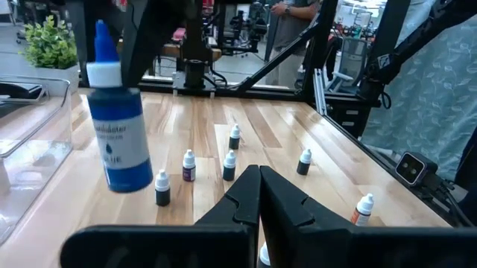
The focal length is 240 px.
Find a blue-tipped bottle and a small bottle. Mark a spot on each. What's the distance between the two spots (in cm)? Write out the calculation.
Blue-tipped bottle: pixel (113, 100), depth ~ 15.9 cm
Small bottle: pixel (189, 158), depth ~ 35.0 cm
Offset across the image ~ 5.7 cm
Depth offset = 35.0 - 15.9 = 19.1 cm
Straight-line distance = sqrt(offset across the image**2 + depth offset**2) = sqrt(5.7**2 + 19.1**2) = 19.9 cm
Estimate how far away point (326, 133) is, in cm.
58.1
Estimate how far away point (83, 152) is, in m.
0.390
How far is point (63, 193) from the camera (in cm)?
30.7
